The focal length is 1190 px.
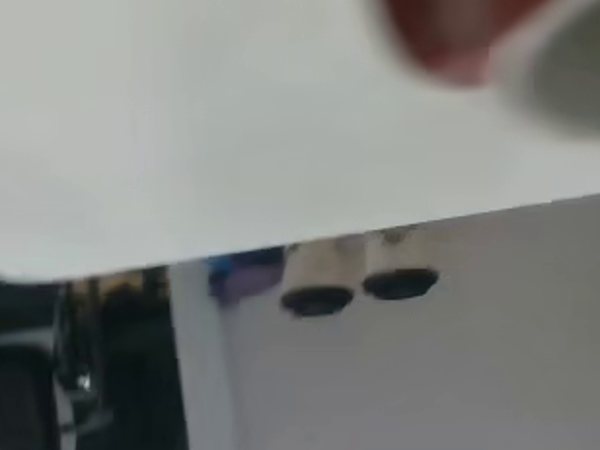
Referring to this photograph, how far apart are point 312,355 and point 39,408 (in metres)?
1.679

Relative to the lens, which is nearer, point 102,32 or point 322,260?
point 102,32

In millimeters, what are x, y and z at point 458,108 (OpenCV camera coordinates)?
(58, -43, 433)

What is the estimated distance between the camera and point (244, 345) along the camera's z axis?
1600mm

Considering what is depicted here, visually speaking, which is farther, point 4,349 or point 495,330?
point 4,349

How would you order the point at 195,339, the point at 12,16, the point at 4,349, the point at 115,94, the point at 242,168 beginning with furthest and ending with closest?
1. the point at 4,349
2. the point at 195,339
3. the point at 242,168
4. the point at 115,94
5. the point at 12,16

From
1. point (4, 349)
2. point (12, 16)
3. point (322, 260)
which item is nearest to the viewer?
point (12, 16)

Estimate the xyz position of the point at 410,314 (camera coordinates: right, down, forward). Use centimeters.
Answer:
(14.5, 11.9, 156.6)

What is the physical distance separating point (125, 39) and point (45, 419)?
2879 mm

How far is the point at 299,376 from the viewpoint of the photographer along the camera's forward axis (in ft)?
5.191

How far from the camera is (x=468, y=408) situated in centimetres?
154.2

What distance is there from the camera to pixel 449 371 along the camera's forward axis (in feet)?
5.089

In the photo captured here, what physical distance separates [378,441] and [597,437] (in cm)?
28.3

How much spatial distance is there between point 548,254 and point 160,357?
2443 millimetres

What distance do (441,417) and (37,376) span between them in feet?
5.815

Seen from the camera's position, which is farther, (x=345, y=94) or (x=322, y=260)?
(x=322, y=260)

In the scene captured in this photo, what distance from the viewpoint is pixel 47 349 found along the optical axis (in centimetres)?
311.3

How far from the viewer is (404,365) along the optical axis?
1.561 m

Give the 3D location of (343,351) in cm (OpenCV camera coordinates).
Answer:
(5.8, 16.9, 157.6)

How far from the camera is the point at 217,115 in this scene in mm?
409

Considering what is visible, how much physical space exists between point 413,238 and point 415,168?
0.935 meters

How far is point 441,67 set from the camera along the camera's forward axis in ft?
0.526

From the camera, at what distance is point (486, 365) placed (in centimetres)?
154.4
